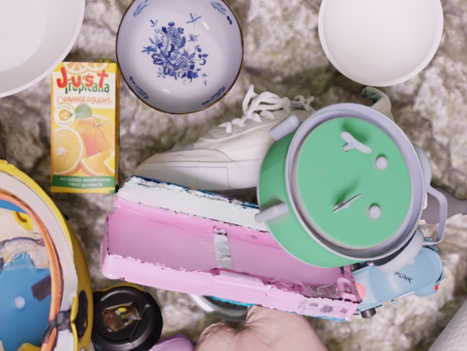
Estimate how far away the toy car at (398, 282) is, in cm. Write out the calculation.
Endpoints: (358, 293), (443, 265)
Real span: about 8.5 cm
Apparent span = sqrt((443 - 358)^2 + (293 - 265)^2) = 89 px
Focal length: about 750 px
Distance from the camera = focal length * real span / apparent span = 750 * 8.5 / 89 = 71.6 cm
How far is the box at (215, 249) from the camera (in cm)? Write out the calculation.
Endpoints: (105, 223), (354, 278)
Real span: about 21.8 cm
Apparent span = sqrt((354 - 105)^2 + (278 - 223)^2) = 255 px
Distance from the camera = focal length * real span / apparent span = 750 * 21.8 / 255 = 64.1 cm
